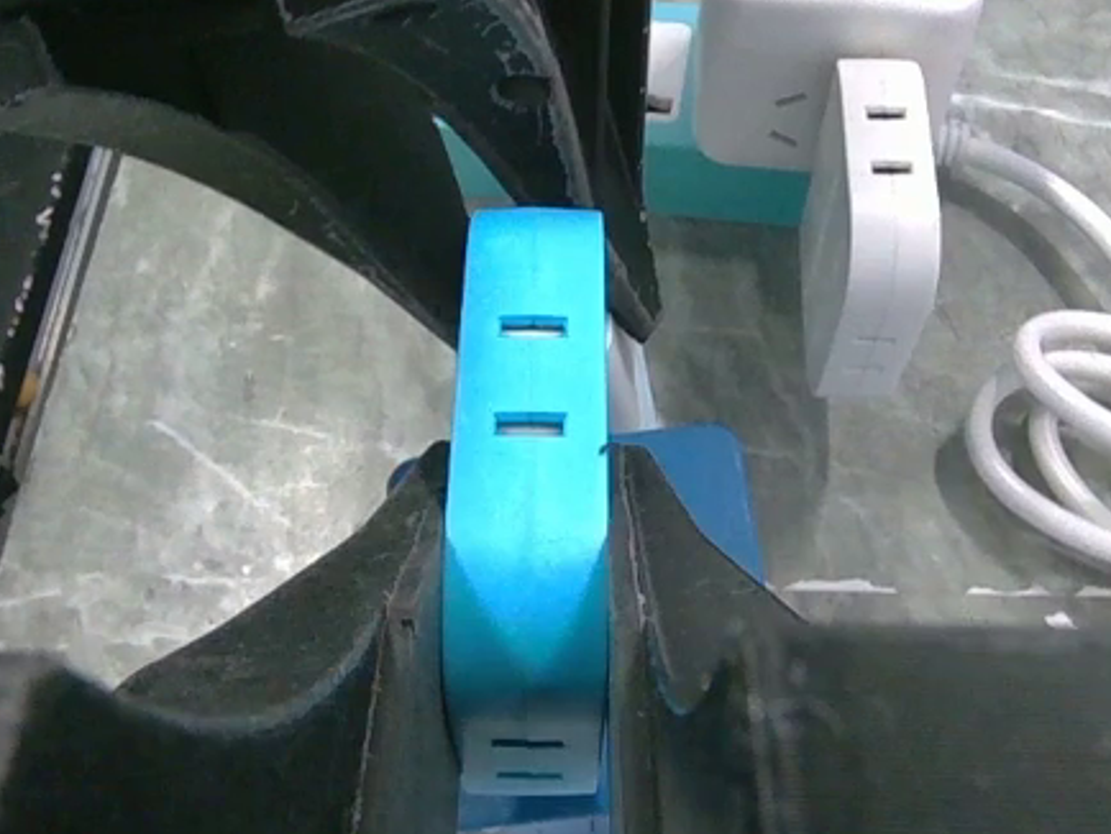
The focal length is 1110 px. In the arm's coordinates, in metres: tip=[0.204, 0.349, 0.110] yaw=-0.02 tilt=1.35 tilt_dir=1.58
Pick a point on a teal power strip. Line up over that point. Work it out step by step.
Teal power strip: at (697, 188)
Spot straight below the gripper: (550, 474)
Offset right in the image ≈ 0.022 m
Offset up in the image ≈ 0.117 m
Image right, in the arm's axes = (cos(yaw), sin(yaw)) = (cos(-0.02), sin(-0.02)) = (1.000, -0.020)
Image up, in the arm's axes = (-sin(yaw), cos(yaw)) = (0.020, 1.000)
Move = offset right · image right + offset up · image up = 0.022 · (1.000, -0.020) + 0.117 · (0.020, 1.000) = (0.024, 0.117) m
Target = tip + move = (0.204, 0.349) + (0.024, 0.117) = (0.228, 0.466) m
Distance to move = √(0.024² + 0.117²) = 0.119 m
Lined up before moving (within 0.02 m)? 0.119 ≥ 0.02, so no
